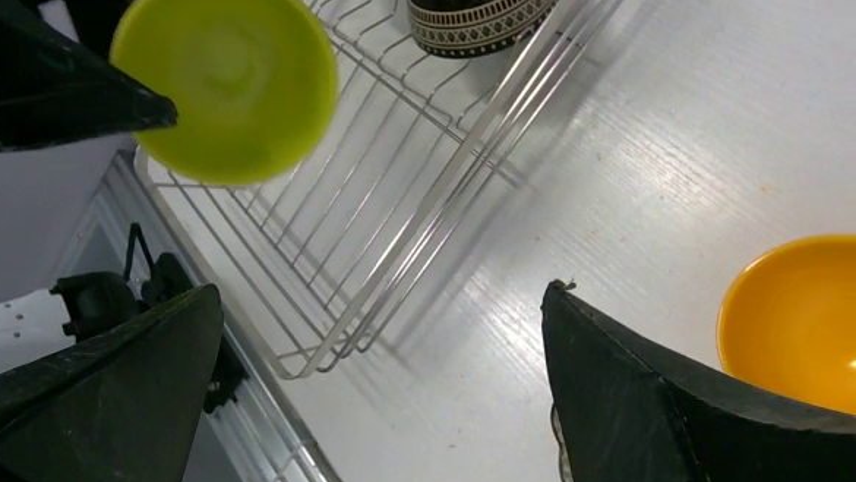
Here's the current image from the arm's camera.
Compared with the fingertips, the orange bowl located at <786, 327> sits off to the side by 9 inches right.
In the left-right direction, the dish rack located at <327, 246> is displaced from the claw by 3 inches left.
The axial distance from the jaws to the orange bowl located at <786, 327> is 3 inches.
